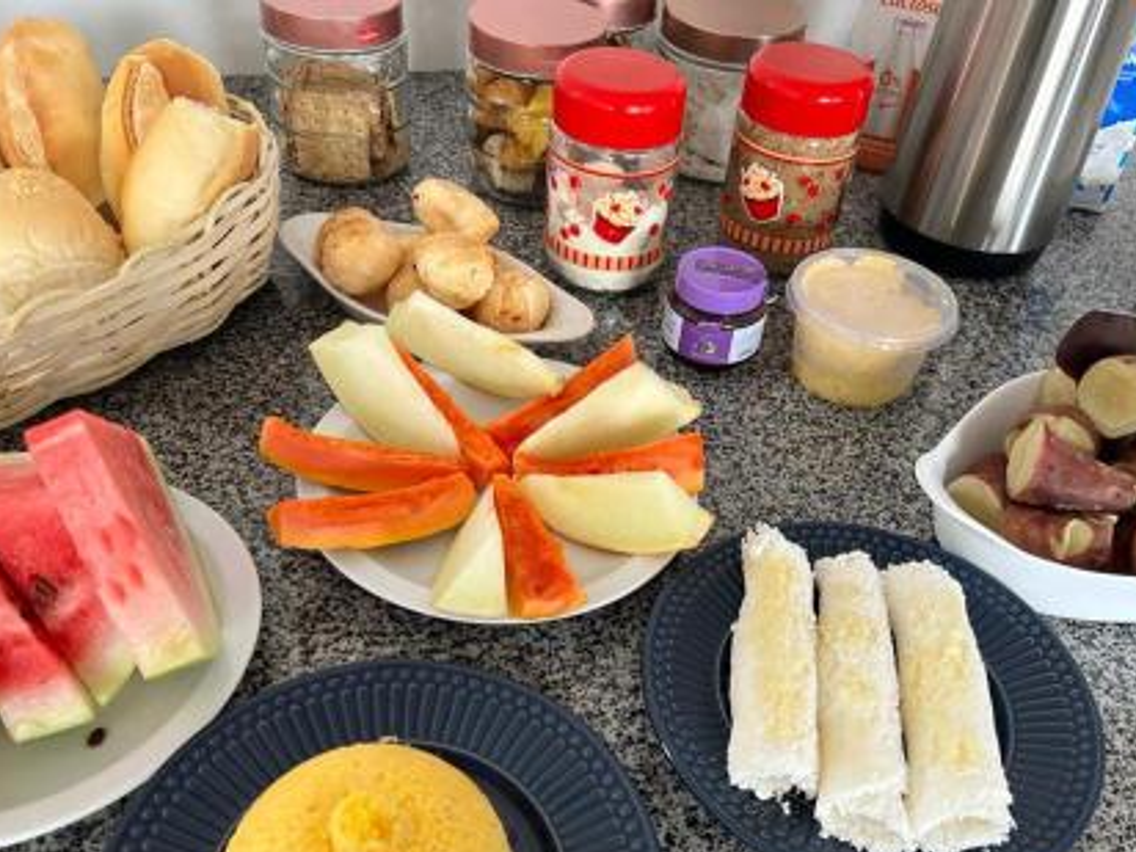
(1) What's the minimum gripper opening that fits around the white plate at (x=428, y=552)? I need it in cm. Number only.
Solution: 21.1
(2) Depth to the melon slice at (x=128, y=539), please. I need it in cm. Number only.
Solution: 77.2
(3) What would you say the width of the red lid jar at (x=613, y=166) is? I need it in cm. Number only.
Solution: 9.0
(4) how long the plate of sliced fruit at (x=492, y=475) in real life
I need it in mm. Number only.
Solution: 267
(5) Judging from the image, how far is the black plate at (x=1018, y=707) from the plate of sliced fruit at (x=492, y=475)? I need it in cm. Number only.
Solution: 34.3
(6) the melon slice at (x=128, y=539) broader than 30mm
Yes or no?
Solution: yes
